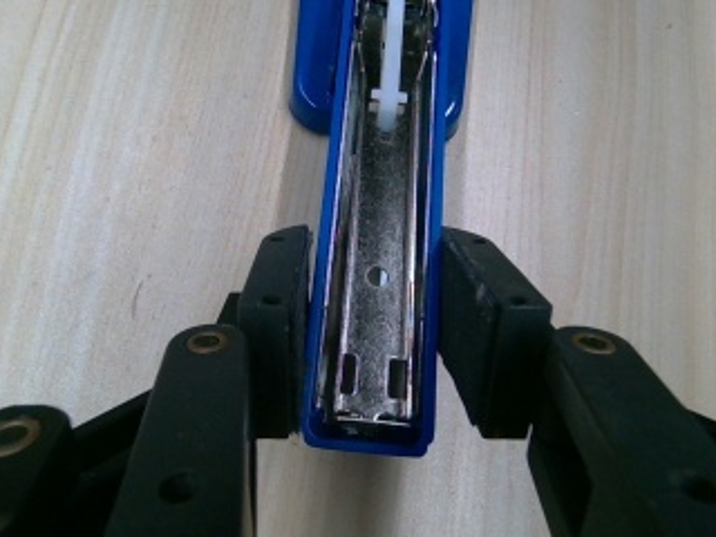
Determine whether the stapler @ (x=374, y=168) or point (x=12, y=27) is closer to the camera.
The stapler @ (x=374, y=168)
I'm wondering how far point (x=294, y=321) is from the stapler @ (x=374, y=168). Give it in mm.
40 millimeters
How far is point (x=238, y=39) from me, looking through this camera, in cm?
14.6 centimeters
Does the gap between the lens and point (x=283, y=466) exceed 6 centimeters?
Yes
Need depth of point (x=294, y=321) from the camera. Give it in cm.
7.8 centimeters
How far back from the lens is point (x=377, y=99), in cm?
10.2 centimeters
